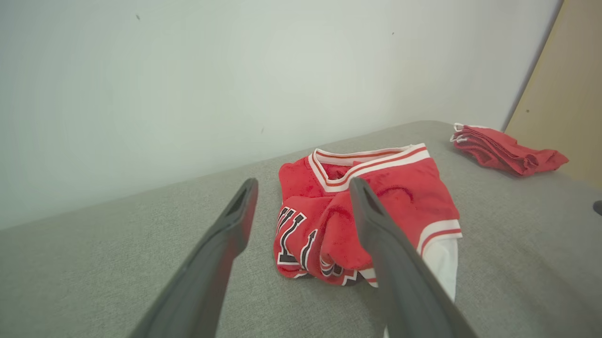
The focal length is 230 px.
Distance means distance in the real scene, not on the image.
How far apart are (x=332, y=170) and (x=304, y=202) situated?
0.082 meters

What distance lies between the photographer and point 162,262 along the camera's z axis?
0.245 m

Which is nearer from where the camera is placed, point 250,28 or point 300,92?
point 250,28

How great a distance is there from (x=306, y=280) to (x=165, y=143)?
43.4cm

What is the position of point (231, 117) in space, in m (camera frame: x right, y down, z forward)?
(-0.163, -0.144, 0.522)

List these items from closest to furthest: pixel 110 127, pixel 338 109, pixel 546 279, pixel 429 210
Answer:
pixel 429 210 < pixel 546 279 < pixel 110 127 < pixel 338 109

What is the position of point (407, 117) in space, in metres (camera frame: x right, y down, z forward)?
(0.371, -0.218, 0.785)

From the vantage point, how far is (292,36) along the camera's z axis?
1.631ft

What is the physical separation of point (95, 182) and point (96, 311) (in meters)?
0.368

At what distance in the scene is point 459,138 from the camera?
435mm

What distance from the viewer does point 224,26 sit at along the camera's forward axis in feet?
1.415

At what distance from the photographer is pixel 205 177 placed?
1.301 ft

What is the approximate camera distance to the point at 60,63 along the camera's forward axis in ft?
1.146

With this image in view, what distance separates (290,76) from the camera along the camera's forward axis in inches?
21.20

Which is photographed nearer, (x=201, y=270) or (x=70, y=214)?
(x=201, y=270)

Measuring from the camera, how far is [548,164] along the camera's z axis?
381mm

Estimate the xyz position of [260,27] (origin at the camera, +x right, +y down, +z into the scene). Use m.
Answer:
(-0.085, -0.314, 0.461)

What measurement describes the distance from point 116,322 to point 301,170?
0.252m

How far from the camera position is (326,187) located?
0.901 feet

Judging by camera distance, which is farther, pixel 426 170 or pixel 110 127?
pixel 110 127

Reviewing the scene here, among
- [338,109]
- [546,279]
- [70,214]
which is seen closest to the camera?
[546,279]

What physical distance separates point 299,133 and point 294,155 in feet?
0.585

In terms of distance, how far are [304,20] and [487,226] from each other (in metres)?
0.520
